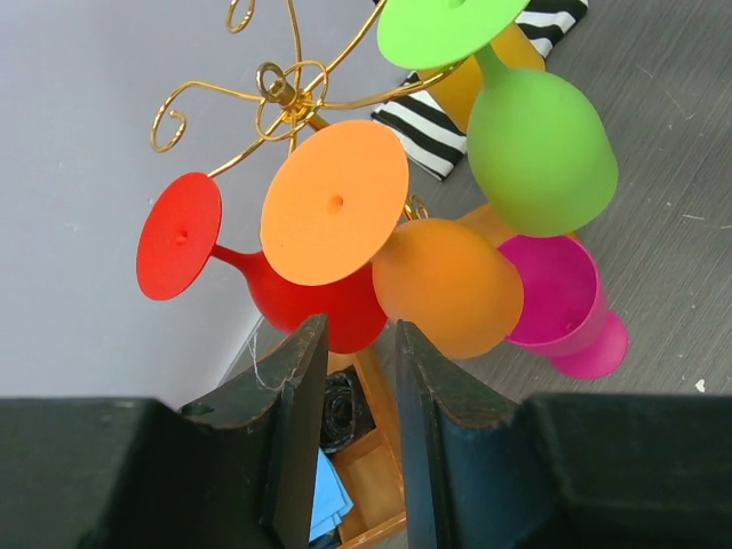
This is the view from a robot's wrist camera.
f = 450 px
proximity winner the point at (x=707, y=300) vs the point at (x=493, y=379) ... The point at (x=707, y=300).
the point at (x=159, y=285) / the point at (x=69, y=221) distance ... 35.6 cm.
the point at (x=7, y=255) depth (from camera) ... 48.7 cm.
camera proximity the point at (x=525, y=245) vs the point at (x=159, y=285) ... The point at (x=159, y=285).
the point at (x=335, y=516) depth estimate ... 44.5 cm.
